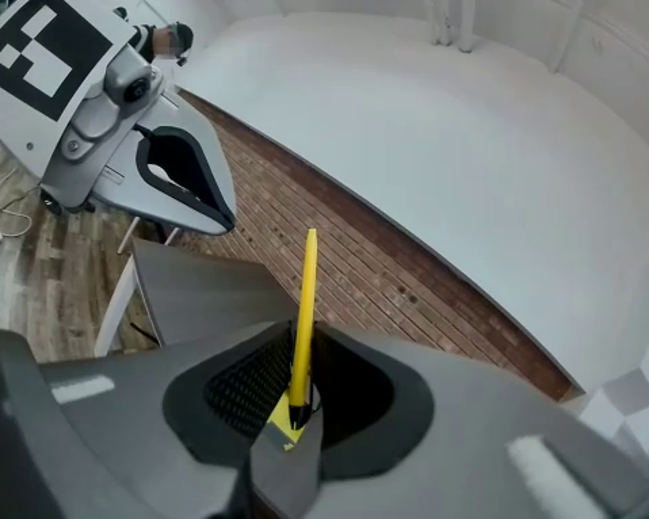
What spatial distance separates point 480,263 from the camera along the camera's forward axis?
2.541ft

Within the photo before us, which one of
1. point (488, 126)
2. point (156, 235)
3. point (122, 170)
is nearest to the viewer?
point (122, 170)

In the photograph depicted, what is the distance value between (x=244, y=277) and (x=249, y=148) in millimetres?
1152

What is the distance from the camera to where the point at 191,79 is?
2.049m

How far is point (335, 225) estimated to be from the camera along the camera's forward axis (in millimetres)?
1156

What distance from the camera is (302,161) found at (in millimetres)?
1278

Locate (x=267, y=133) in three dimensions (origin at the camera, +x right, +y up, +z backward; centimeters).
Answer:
(-40.5, 90.3, -126.4)

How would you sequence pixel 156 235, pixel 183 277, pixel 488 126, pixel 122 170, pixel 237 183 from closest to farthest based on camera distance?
pixel 122 170 → pixel 183 277 → pixel 488 126 → pixel 237 183 → pixel 156 235

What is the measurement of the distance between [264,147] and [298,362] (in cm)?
167.0

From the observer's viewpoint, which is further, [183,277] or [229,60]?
[229,60]

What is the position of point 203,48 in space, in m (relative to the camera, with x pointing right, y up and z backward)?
(-2.115, 3.688, -2.079)

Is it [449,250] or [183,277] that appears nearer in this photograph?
[183,277]

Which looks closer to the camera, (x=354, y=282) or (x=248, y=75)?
(x=354, y=282)

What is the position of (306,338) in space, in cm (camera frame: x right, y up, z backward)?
(-0.9, -4.3, -11.1)

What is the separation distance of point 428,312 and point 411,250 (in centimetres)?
31.3

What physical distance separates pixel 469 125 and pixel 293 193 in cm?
110.4

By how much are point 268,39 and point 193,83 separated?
143.5cm

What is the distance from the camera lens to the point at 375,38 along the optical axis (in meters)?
1.036

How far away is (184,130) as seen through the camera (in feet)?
0.347

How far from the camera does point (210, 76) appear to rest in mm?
1815

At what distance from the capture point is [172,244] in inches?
59.56

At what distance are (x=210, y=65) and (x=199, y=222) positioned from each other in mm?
3665

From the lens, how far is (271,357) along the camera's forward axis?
8.9cm
